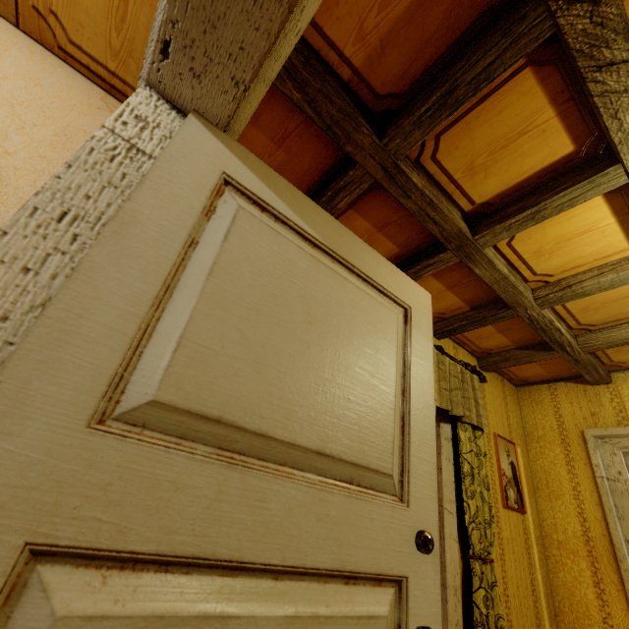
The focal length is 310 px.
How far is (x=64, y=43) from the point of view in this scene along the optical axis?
60.0 inches

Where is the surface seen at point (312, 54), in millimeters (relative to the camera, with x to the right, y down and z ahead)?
(-11, -1152, 1394)

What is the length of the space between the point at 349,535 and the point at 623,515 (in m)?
3.43

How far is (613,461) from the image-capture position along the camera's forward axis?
2.88 m

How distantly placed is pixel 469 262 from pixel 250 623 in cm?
213

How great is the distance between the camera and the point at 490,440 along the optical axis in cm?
303

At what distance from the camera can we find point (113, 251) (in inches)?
24.5

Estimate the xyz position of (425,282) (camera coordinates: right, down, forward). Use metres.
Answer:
(0.89, -0.26, 2.54)

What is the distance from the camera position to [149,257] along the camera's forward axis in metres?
0.66

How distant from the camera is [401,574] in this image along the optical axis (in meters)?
0.80

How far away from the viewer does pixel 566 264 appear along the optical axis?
214cm

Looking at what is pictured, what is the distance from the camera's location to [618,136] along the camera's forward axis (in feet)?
4.43

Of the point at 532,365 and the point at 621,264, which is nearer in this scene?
the point at 621,264

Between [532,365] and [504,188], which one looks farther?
[532,365]

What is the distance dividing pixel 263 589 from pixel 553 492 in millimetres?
3725

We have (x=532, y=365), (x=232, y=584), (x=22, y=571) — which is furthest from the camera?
(x=532, y=365)

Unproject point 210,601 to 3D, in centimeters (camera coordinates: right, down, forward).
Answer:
(-18, 50, 54)

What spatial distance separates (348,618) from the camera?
68 cm

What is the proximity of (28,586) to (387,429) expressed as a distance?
0.80 metres

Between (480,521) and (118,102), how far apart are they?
3.54 meters

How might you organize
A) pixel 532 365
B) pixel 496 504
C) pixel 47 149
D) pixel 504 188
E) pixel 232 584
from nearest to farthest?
pixel 232 584
pixel 47 149
pixel 504 188
pixel 496 504
pixel 532 365

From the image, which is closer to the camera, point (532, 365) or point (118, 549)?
point (118, 549)

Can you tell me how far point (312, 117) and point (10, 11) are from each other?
4.80 ft
